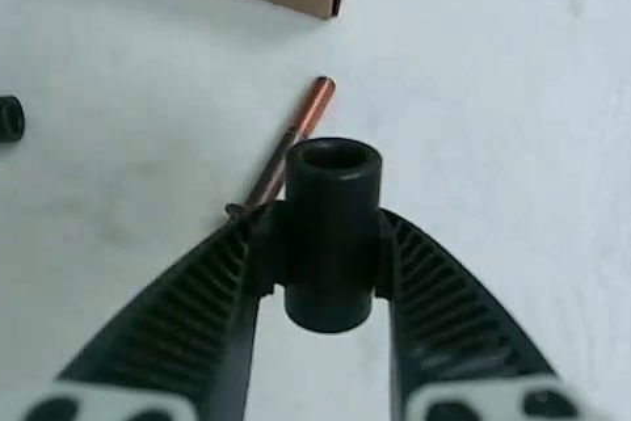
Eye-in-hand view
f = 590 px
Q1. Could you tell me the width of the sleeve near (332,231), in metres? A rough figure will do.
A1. Roughly 0.02 m.

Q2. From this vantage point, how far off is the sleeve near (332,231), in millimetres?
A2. I'd estimate 122 mm.

